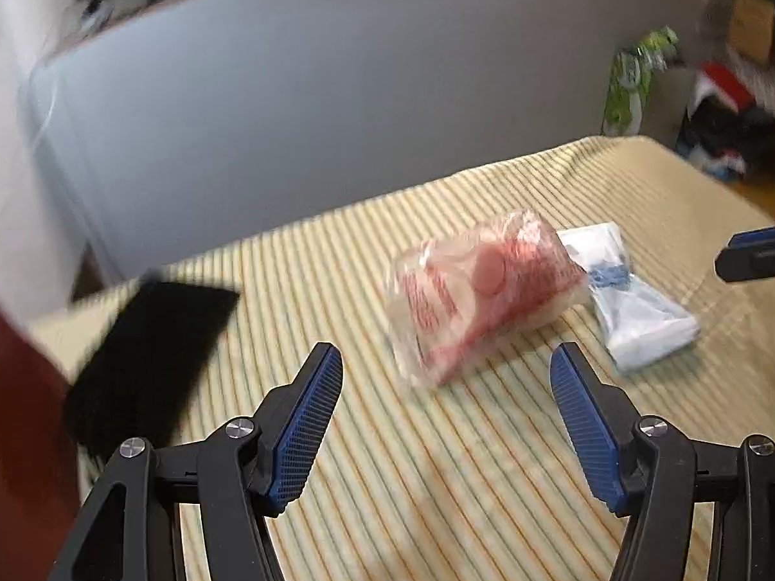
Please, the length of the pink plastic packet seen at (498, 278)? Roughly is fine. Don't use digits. five inches
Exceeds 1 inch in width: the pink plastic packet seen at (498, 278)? yep
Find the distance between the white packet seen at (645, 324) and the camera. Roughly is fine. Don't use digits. nine inches
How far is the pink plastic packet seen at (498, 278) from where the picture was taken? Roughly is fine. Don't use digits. eight inches
